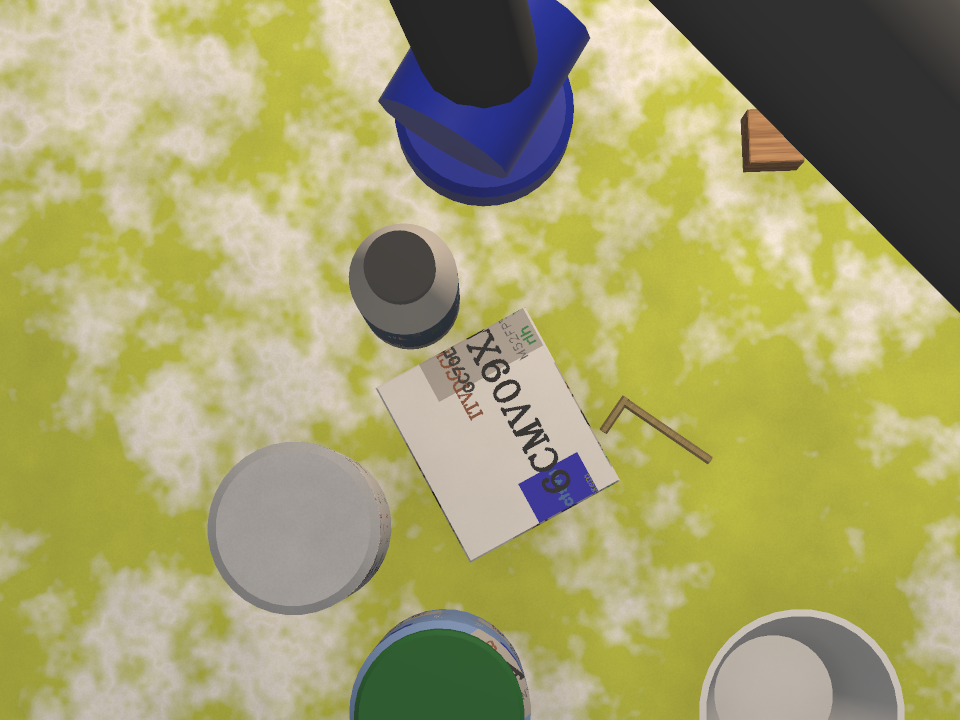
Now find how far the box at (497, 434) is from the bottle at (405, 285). 12.4 centimeters.
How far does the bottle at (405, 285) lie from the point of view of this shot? 82.4 centimeters.
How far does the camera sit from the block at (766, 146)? 93.7 centimeters.
